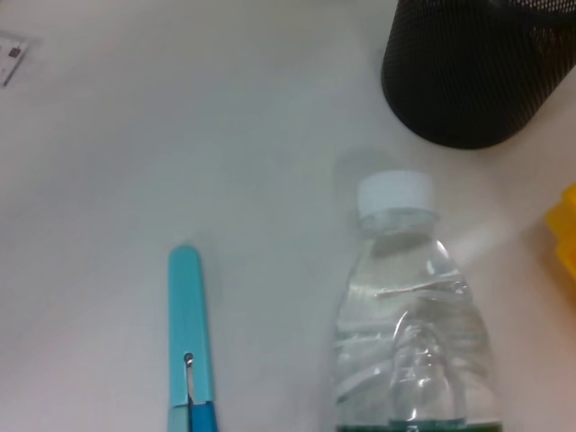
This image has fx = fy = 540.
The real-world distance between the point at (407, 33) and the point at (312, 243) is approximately 0.10 m.
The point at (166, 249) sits 0.25 m from the camera.
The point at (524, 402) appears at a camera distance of 0.23 m.
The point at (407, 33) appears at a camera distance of 0.23 m.
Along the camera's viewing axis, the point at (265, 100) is 0.27 m out.
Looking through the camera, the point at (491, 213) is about 0.25 m away.
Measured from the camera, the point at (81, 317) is 0.24 m away.
